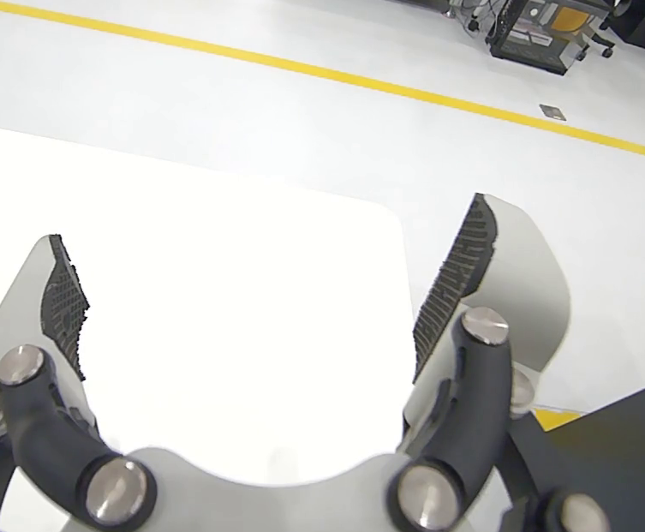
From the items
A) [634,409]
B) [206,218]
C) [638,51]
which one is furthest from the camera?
[638,51]

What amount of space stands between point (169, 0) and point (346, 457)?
238.0 cm

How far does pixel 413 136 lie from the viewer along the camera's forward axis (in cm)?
169.2

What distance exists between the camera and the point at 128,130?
135.2 centimetres

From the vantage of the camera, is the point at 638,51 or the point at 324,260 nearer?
the point at 324,260

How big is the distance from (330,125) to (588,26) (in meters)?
1.89

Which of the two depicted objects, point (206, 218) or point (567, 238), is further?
point (567, 238)

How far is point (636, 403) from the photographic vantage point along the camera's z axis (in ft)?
2.67

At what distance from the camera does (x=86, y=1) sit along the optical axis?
70.28 inches

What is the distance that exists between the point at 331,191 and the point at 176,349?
1.14 m

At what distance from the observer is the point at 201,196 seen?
40.8 centimetres

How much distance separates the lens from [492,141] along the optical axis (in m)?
1.81

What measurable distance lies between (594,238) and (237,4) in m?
2.04

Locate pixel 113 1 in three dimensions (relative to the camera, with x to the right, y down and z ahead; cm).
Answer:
(-106.7, -133.2, 182.7)

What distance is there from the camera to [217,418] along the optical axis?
0.983 feet

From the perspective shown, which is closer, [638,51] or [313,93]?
[313,93]

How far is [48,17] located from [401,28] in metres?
1.87

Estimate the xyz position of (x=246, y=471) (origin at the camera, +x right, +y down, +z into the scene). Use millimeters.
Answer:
(-53, 138, 285)

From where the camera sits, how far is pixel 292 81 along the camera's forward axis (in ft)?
5.68

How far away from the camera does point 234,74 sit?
65.73 inches

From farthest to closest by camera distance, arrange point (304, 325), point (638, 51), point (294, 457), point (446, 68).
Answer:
point (638, 51)
point (446, 68)
point (304, 325)
point (294, 457)

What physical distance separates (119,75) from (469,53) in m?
1.90

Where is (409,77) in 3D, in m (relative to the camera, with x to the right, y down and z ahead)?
(0.418, -0.924, 1.979)
